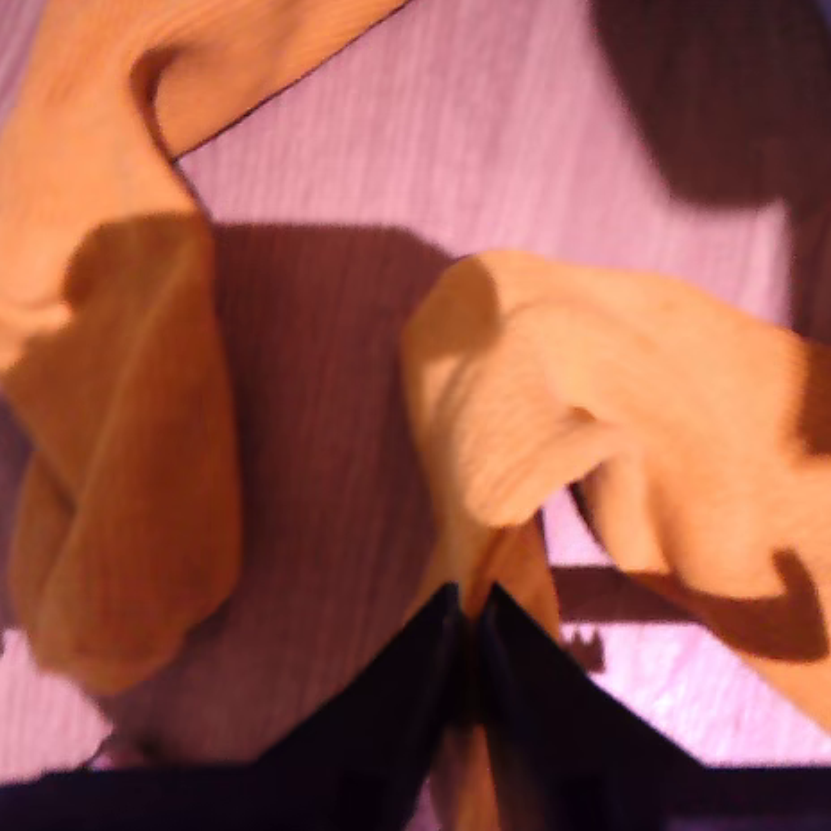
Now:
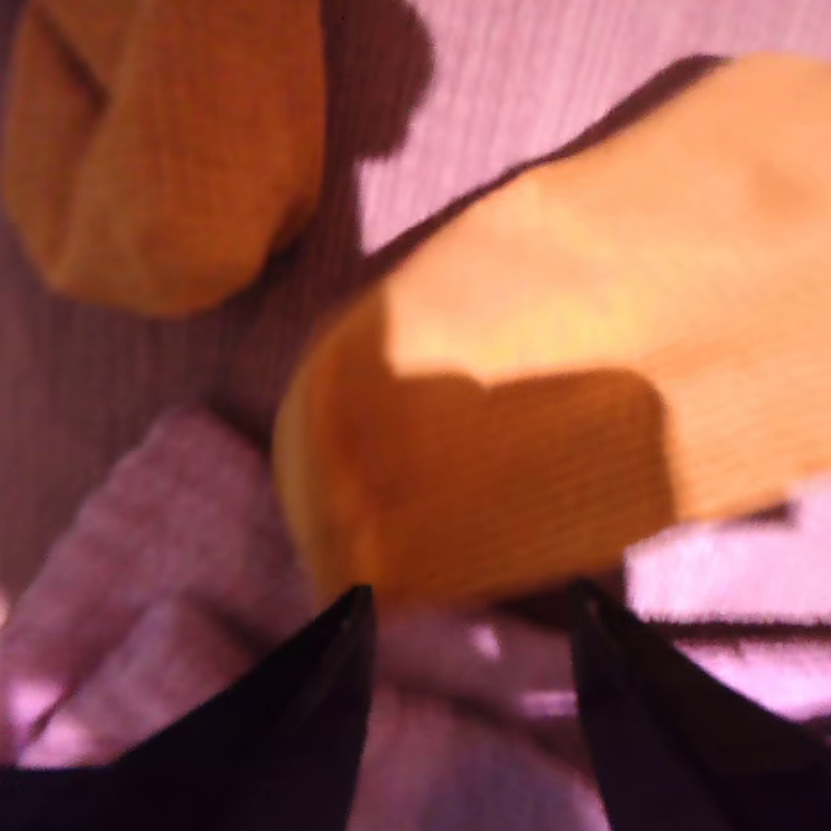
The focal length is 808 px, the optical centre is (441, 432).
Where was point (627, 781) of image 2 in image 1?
on the gripper
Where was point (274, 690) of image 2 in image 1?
on the gripper
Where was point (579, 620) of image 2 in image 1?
on the gripper
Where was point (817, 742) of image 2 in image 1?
on the gripper
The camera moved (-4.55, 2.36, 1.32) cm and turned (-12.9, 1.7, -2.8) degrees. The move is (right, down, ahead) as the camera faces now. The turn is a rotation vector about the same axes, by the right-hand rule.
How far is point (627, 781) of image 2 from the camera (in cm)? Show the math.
Same point in image 1: it moves with the camera, so can't triangulate
Depth ≈ 10.2 cm
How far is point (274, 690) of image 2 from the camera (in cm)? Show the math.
Same point in image 1: it moves with the camera, so can't triangulate
Depth ≈ 9.6 cm
